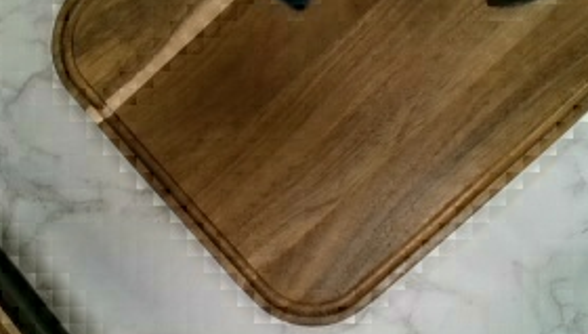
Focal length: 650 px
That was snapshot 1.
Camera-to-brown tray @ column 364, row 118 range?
45.4 cm
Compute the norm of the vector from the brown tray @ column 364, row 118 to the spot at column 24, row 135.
25.4 cm
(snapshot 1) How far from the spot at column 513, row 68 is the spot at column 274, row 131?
17.0 cm
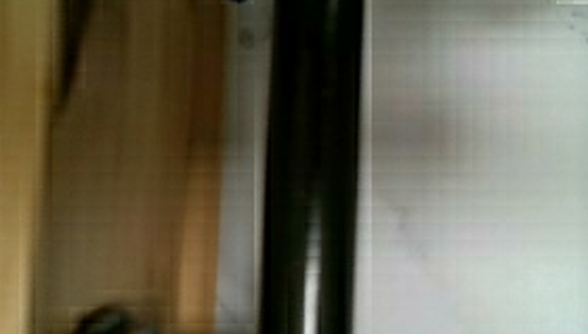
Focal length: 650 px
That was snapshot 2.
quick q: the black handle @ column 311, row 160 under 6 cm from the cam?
Nope
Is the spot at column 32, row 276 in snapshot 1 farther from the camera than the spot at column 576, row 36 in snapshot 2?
Yep
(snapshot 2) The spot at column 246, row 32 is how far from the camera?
23.5 cm
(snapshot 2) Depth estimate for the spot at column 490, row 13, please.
22.6 cm
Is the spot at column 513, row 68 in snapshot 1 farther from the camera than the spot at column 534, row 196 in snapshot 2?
Yep
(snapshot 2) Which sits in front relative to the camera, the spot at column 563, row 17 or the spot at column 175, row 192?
The spot at column 175, row 192
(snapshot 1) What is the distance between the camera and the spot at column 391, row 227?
44.7 cm
